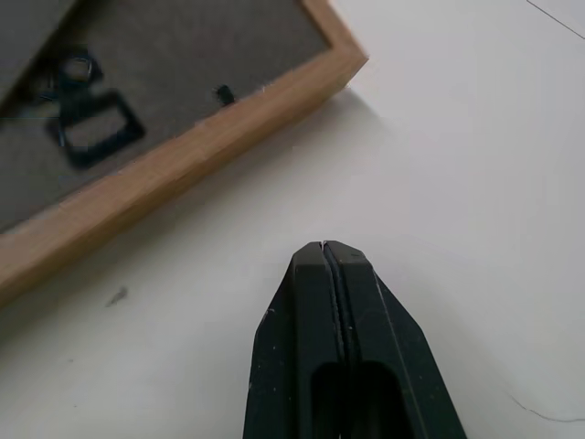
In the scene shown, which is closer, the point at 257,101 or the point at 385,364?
the point at 385,364

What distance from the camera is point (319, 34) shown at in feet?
0.399

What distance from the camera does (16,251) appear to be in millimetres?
82

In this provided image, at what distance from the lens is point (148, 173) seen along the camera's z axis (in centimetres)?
9.5

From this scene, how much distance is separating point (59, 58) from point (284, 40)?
0.068 meters

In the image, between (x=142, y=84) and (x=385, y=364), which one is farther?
(x=142, y=84)

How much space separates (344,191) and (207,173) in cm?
4.5

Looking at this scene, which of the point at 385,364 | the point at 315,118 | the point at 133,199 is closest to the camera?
the point at 385,364

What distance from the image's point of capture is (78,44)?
0.348 feet

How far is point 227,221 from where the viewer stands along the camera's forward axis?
0.111 metres

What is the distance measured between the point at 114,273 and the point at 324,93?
8.7 cm

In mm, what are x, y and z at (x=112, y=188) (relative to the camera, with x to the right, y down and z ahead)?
(-45, -8, 92)

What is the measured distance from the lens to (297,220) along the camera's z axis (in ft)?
0.375

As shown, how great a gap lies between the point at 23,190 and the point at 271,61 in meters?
0.080

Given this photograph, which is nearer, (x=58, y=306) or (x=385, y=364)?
(x=385, y=364)

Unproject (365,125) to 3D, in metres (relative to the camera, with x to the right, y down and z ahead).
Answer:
(0.028, -0.034, 0.133)

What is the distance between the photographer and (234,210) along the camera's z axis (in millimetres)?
113

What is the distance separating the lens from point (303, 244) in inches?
4.37

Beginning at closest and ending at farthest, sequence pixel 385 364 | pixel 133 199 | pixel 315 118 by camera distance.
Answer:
pixel 385 364
pixel 133 199
pixel 315 118

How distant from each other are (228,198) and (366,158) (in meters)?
0.050

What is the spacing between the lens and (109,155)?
0.098m

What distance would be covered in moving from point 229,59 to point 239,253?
2.41 inches

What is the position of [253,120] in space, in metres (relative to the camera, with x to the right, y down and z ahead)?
(-0.010, -0.029, 0.107)
